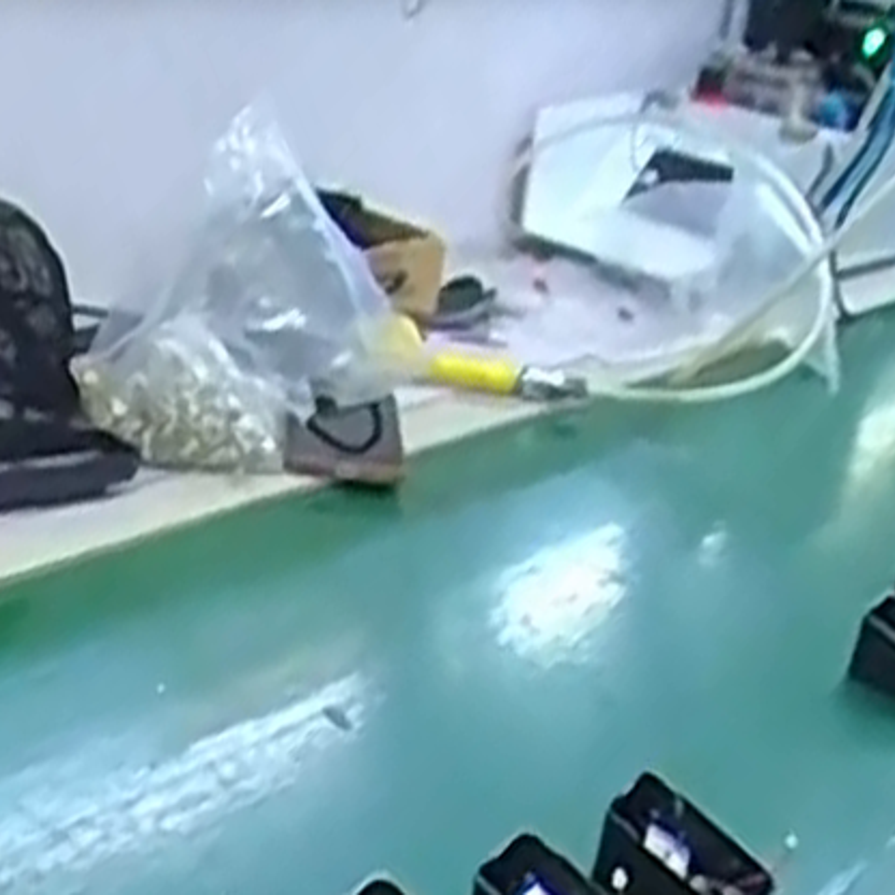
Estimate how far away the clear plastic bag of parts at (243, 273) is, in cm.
97.2
